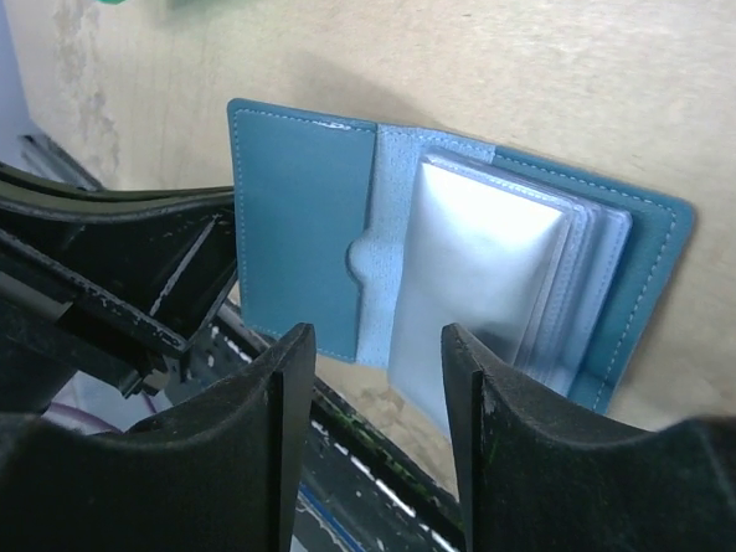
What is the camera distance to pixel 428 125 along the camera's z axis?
0.168m

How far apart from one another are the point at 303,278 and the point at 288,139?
0.177 ft

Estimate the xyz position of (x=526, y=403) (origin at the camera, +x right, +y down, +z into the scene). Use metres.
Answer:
(0.028, 0.022, 0.084)

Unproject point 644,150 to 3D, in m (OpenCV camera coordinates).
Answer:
(0.071, -0.032, 0.122)

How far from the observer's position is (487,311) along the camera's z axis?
0.147m

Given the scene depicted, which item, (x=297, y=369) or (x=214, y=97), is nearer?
(x=297, y=369)

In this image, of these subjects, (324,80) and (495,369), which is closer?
(495,369)

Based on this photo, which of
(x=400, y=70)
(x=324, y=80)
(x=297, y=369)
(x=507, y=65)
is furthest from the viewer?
(x=324, y=80)

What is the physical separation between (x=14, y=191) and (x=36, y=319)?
0.044 meters

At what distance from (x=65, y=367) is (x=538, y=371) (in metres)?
0.172

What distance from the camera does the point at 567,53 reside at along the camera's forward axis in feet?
0.423

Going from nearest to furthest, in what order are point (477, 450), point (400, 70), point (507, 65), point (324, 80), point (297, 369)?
point (477, 450) → point (297, 369) → point (507, 65) → point (400, 70) → point (324, 80)

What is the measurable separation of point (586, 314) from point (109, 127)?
381 mm

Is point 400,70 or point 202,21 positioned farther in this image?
point 202,21

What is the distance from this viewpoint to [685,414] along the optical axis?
0.132 m

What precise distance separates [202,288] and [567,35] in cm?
16.9

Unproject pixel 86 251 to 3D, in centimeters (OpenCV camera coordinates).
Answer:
(-10.5, -0.9, 18.2)

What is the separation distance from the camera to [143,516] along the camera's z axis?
5.0 cm

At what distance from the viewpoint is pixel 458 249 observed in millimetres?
149

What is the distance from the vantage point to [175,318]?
0.689ft

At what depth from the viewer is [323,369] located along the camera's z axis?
259 millimetres

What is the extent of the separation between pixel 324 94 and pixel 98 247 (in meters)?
0.106

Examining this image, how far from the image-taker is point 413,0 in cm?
15.8
